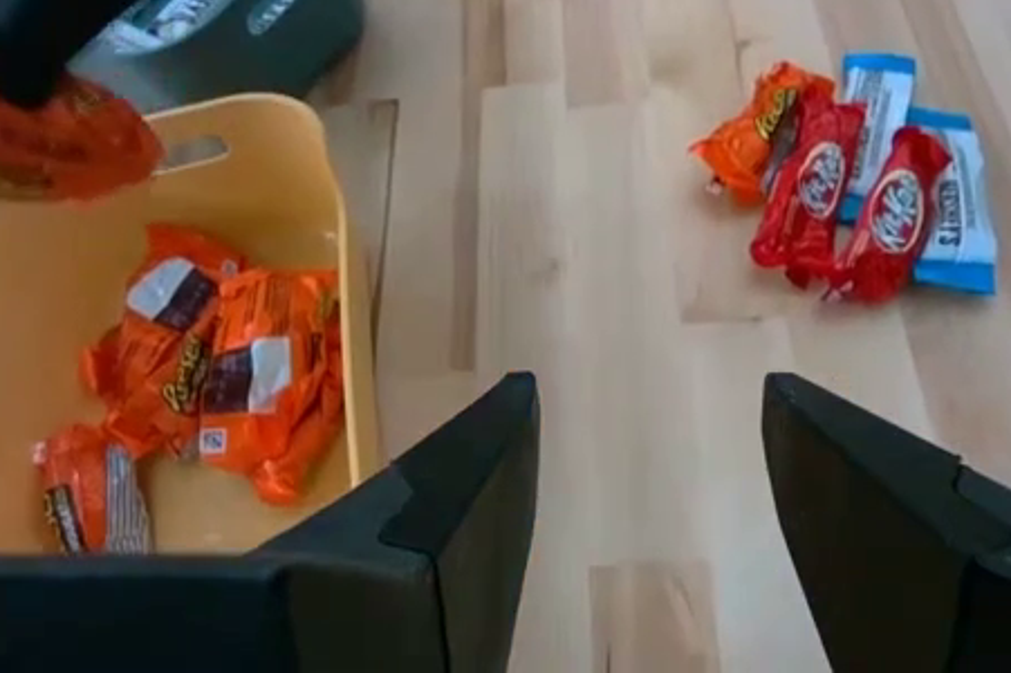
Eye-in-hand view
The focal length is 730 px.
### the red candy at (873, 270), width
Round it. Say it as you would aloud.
three centimetres

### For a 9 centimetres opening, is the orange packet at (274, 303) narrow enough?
yep

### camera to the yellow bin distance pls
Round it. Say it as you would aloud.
twenty-nine centimetres

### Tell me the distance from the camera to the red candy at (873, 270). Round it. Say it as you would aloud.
twenty-nine centimetres

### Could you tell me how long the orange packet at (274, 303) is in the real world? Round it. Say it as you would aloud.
eight centimetres

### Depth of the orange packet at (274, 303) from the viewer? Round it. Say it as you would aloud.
twenty-eight centimetres

